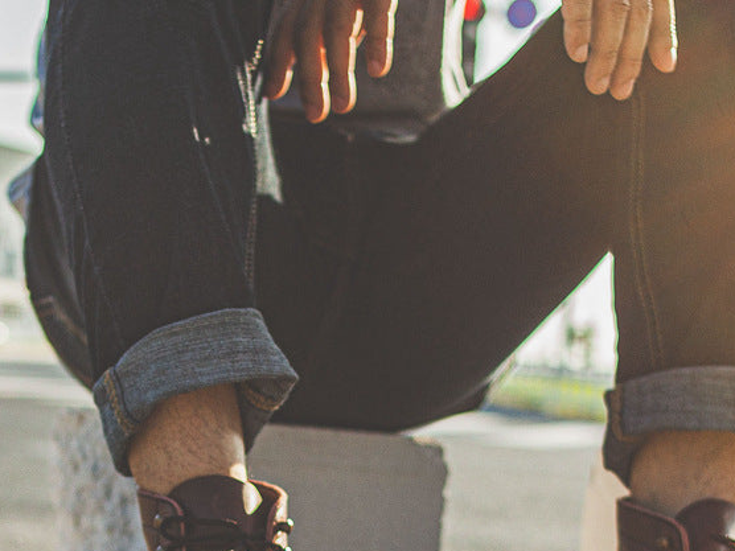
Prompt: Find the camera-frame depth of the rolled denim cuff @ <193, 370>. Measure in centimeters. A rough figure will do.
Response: 101 cm.

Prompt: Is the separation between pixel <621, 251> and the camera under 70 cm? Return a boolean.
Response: False

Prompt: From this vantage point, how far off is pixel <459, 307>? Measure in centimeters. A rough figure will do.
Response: 130 cm.

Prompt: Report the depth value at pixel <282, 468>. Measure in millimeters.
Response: 1462 mm.

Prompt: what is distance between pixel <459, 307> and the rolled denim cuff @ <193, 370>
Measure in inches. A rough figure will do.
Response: 13 in.

